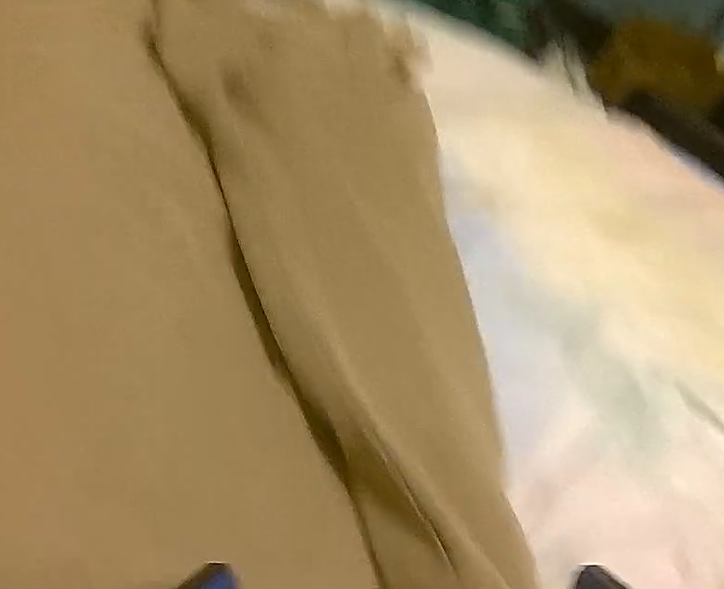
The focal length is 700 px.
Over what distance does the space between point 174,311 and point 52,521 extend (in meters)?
0.09

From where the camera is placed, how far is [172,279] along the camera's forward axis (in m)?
0.25

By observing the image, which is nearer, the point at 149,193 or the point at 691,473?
the point at 149,193

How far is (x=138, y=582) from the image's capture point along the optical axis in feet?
0.56

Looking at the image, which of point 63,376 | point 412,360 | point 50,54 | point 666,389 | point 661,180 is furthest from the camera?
point 661,180

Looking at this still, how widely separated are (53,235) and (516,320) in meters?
0.23

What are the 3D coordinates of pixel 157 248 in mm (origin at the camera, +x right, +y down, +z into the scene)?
(-78, -19, 258)

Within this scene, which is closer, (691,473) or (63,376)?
(63,376)

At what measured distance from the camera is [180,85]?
339 millimetres

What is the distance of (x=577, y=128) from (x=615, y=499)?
1.420ft

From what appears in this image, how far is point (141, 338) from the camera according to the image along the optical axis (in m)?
0.23

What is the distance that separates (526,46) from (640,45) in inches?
21.56

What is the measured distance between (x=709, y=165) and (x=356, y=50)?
3.640 ft

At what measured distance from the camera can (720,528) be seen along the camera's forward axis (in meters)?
0.32

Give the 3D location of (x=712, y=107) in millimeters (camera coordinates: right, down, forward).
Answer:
(936, -544, 1686)

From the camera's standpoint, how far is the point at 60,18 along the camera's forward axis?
0.34 meters

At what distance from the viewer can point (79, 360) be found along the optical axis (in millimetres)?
209

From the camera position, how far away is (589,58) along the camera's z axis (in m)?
1.81

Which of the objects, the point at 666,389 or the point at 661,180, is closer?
the point at 666,389

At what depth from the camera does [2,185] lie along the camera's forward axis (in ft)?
0.82

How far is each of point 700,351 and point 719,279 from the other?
0.577ft

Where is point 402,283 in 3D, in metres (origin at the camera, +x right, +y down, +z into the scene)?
(0.016, -0.004, 0.284)

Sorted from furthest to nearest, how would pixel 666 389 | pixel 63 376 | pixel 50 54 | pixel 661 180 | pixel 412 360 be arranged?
pixel 661 180 → pixel 666 389 → pixel 50 54 → pixel 412 360 → pixel 63 376
